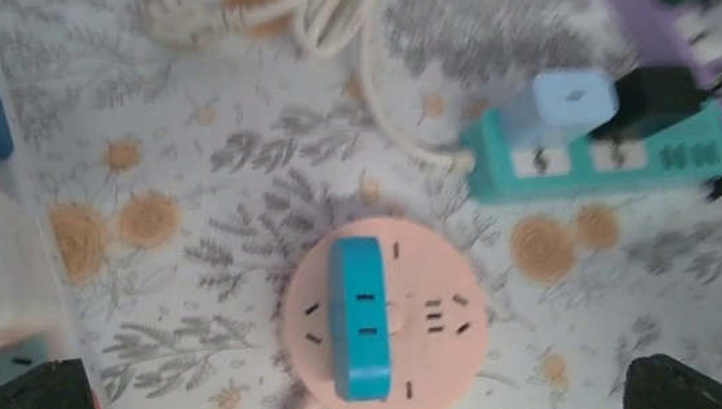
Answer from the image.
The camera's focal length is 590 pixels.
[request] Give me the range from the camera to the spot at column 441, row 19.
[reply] 36.8 centimetres
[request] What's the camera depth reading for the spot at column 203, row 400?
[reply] 28.4 centimetres
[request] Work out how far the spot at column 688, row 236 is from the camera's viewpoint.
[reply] 36.8 centimetres
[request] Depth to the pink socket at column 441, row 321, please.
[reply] 29.0 centimetres
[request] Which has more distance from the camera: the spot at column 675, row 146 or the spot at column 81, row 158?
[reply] the spot at column 675, row 146
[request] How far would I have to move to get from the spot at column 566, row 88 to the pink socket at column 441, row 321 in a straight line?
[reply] 13.0 centimetres
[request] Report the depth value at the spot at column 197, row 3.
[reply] 30.1 centimetres
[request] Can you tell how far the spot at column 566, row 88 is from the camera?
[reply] 28.7 centimetres
